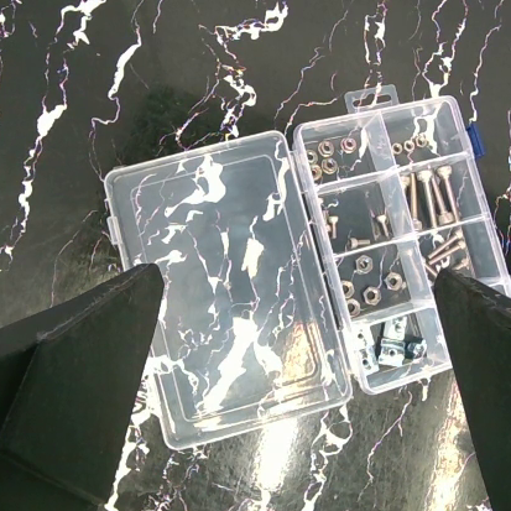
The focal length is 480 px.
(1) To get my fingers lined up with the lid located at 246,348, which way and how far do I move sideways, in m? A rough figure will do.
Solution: 0.04 metres left.
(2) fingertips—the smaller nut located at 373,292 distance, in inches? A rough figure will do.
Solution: 9 inches.
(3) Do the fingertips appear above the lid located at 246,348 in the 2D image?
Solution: Yes.
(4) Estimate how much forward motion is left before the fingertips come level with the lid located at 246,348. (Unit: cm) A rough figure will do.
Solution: 8 centimetres.
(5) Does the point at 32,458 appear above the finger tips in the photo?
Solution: No.
